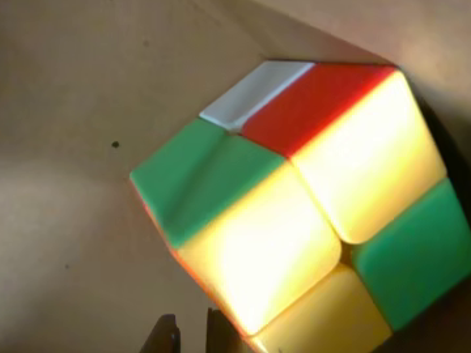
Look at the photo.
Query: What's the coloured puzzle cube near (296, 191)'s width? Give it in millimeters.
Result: 61 mm
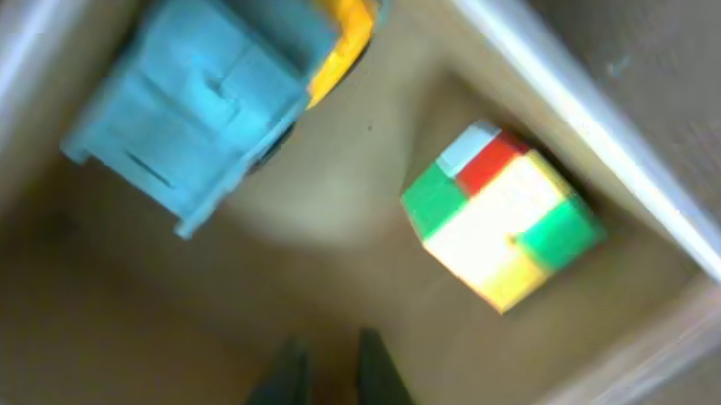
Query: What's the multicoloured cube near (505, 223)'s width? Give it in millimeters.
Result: 63 mm
